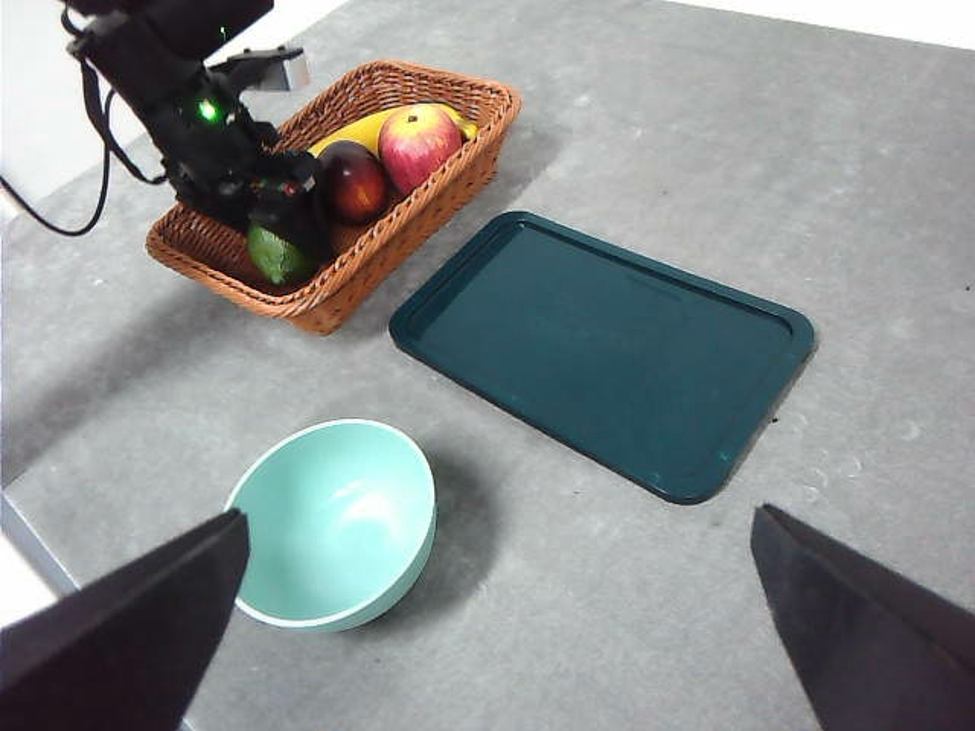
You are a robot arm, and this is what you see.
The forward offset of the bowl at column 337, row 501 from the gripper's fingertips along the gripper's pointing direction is ten inches.
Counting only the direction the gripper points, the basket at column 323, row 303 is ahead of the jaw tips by fifteen inches.
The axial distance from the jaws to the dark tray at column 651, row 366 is twelve inches.
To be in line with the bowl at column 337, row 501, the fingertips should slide four inches left.
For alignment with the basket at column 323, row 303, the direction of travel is left.
